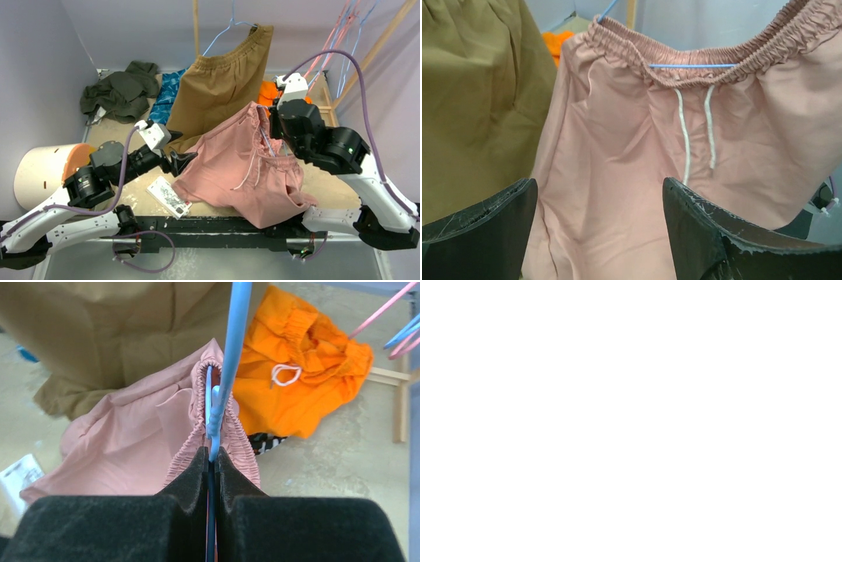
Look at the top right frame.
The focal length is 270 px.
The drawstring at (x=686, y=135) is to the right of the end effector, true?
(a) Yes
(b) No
a
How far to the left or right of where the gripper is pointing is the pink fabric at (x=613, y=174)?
right: 0.3 inches
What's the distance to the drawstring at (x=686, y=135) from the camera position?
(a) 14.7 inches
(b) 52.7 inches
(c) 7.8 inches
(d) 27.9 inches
a
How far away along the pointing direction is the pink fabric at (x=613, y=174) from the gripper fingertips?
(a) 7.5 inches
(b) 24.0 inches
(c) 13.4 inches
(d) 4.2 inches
a
